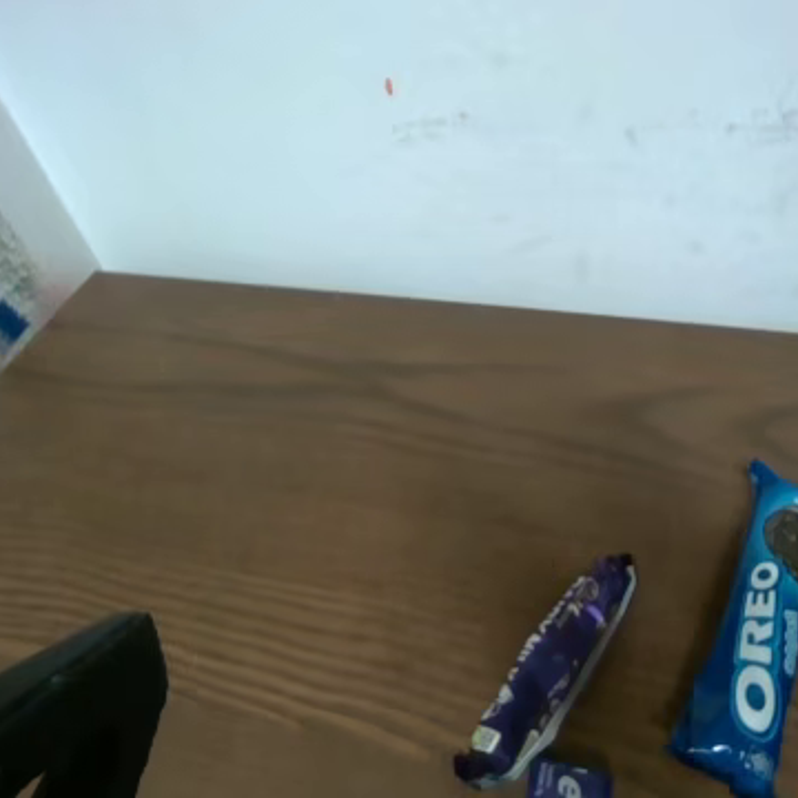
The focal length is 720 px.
- To crop this photo so the purple packet at (x=517, y=728) stays in but the Oreo packet at (x=725, y=743) is cut off, which side should I trim from, left or right?
(A) right (B) left
- A
- To have a horizontal scan of the image reach the Oreo packet at (x=725, y=743) only after the purple packet at (x=517, y=728), should it begin at the right or left edge?
(A) left (B) right
- A
